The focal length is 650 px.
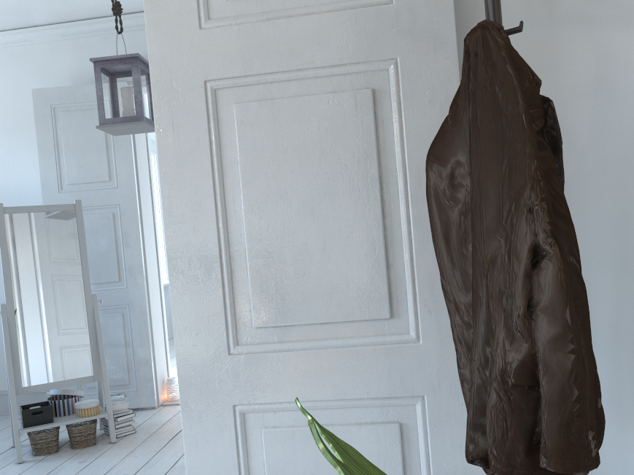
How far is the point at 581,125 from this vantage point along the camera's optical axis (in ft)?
4.64

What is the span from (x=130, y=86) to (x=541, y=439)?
8.28 ft

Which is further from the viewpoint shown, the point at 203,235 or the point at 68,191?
the point at 68,191

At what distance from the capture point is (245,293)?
56.1 inches

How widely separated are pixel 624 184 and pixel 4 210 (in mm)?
3503

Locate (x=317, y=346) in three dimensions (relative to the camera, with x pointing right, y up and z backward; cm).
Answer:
(0, -24, -140)

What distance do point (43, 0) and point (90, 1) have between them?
29 cm

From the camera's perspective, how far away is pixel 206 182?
1.42m

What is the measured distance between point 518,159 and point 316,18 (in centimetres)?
63

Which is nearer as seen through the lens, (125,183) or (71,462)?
(71,462)

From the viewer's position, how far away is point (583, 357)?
96 centimetres

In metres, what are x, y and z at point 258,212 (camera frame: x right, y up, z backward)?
(-0.13, 0.05, -1.41)

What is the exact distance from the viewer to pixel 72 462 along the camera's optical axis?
11.6 feet

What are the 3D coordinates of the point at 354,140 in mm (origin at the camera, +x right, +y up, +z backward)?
(81, 207, -1385)

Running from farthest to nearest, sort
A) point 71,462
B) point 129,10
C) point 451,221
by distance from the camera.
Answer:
point 129,10
point 71,462
point 451,221

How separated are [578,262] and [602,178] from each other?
1.57 feet

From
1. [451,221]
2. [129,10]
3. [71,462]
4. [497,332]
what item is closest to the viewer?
[497,332]

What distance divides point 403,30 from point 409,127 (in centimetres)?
20

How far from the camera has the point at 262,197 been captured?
1.41m

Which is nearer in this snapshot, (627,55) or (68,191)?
(627,55)

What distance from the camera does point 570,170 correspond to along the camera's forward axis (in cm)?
142

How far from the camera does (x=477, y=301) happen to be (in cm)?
102

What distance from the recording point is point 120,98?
116 inches
